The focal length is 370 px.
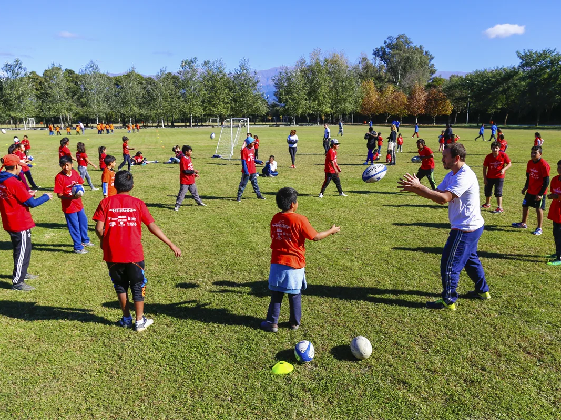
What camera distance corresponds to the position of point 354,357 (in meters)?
4.90

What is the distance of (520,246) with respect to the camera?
8909 mm

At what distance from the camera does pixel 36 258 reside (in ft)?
27.9

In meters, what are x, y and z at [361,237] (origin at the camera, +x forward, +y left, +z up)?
(9.76, -2.12, -0.72)

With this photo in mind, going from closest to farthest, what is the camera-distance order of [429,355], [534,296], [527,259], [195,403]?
[195,403] < [429,355] < [534,296] < [527,259]

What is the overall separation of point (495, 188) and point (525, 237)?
2.56m

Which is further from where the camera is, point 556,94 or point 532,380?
point 556,94

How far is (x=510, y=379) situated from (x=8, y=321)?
23.4 ft

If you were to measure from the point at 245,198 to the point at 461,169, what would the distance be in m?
9.86

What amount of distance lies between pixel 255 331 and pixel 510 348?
11.5 feet

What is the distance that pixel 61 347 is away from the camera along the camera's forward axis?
203 inches

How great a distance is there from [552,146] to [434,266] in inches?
1264

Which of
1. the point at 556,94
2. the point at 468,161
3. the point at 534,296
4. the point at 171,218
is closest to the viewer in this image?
the point at 534,296

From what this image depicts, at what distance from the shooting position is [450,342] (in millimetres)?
5194

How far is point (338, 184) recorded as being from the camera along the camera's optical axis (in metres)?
14.2

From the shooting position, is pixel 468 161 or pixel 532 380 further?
pixel 468 161

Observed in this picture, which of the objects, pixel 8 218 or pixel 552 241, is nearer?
pixel 8 218

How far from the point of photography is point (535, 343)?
5.13 metres

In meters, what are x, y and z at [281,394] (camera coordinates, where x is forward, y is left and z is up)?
(4.29, -0.01, -2.12)

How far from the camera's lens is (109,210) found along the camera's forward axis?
5.01m

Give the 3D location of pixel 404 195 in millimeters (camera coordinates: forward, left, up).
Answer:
(14975, -4963, 601)

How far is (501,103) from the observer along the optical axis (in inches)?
2943

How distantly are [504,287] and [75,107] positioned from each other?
8830cm
